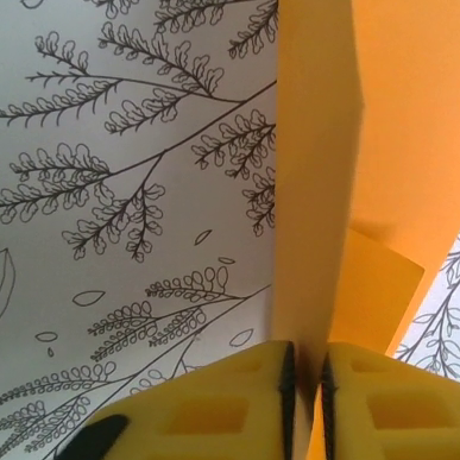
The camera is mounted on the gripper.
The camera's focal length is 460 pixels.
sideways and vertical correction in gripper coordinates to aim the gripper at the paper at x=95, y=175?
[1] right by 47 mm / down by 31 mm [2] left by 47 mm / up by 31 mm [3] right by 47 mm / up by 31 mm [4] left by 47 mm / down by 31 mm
2
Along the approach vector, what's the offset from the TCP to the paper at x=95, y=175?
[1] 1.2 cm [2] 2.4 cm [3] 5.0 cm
2
